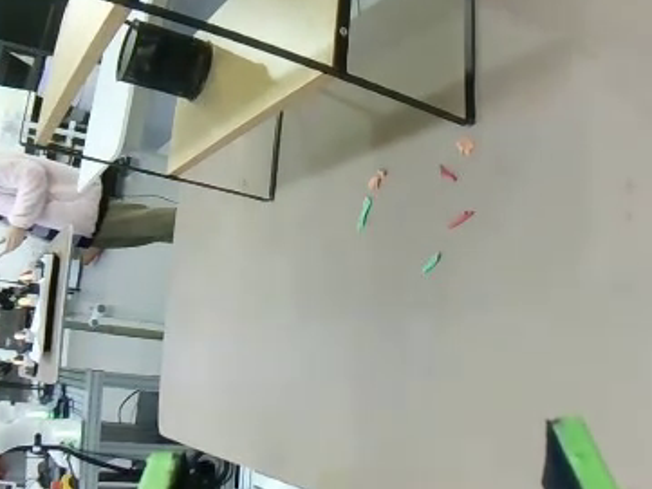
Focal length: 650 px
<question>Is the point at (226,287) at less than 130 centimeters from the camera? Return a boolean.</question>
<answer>true</answer>
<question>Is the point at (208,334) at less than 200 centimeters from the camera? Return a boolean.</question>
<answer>true</answer>
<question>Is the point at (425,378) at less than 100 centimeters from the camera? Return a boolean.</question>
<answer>true</answer>
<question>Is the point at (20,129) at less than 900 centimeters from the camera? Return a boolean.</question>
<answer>true</answer>
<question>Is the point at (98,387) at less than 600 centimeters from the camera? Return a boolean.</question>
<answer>true</answer>
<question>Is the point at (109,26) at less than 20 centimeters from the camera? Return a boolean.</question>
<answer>false</answer>
